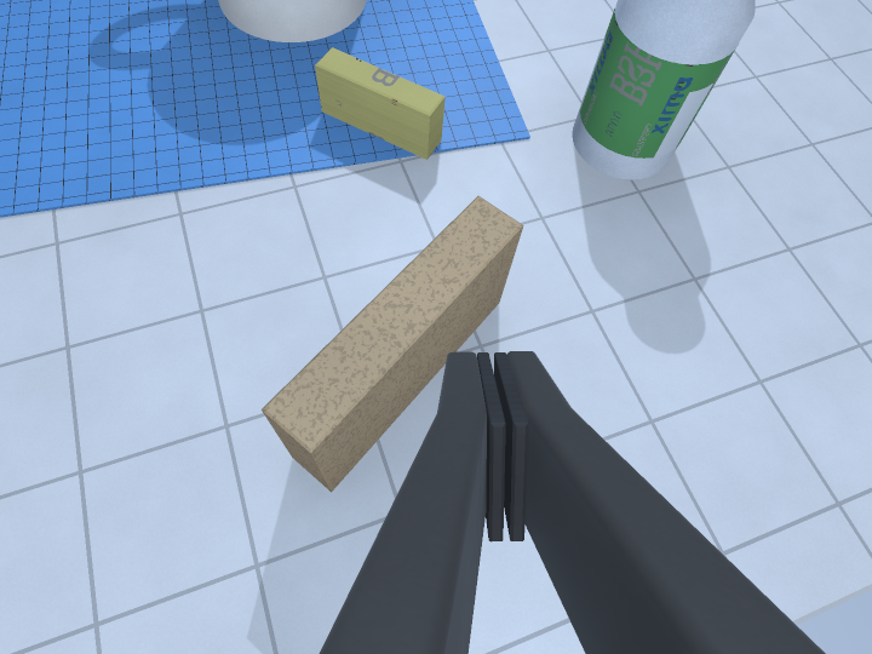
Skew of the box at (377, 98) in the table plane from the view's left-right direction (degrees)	29°
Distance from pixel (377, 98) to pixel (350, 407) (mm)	160 millimetres
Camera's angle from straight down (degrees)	27°
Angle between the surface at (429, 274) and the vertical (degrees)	90°
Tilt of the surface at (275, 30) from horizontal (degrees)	88°
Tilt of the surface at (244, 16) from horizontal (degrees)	88°
